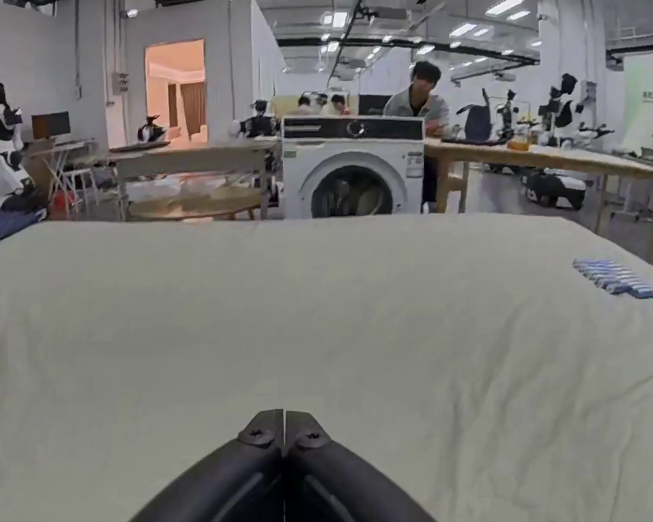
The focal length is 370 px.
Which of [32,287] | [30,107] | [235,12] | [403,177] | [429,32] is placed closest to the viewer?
[32,287]

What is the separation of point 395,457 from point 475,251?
1.844 ft

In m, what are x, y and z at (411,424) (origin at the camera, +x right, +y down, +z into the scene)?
(0.085, 0.158, 0.332)

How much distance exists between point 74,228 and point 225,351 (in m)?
0.787

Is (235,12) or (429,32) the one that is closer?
(235,12)

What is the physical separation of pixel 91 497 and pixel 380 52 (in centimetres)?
853.6

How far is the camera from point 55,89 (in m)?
4.323

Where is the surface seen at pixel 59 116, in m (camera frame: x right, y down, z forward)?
(-3.948, -2.193, 4.256)

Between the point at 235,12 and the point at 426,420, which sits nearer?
the point at 426,420

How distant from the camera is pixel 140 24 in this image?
4979 millimetres

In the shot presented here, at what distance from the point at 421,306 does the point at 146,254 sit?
22.09 inches

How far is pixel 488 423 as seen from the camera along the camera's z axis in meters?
0.326

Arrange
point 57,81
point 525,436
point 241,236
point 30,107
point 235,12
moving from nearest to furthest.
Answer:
point 525,436 < point 241,236 < point 30,107 < point 57,81 < point 235,12

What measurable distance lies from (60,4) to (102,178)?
3526 millimetres

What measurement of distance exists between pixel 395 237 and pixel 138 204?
5.106 ft

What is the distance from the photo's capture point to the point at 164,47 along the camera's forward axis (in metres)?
5.356

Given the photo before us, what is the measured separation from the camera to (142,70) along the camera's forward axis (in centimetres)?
531.9

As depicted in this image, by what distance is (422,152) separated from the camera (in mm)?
1447

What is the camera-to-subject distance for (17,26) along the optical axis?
3.265 meters

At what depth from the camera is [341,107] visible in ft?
19.211

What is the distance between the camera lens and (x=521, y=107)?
236.93 inches

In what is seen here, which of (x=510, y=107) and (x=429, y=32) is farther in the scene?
(x=429, y=32)

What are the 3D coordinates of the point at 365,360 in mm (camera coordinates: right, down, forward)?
(48, 118, 427)
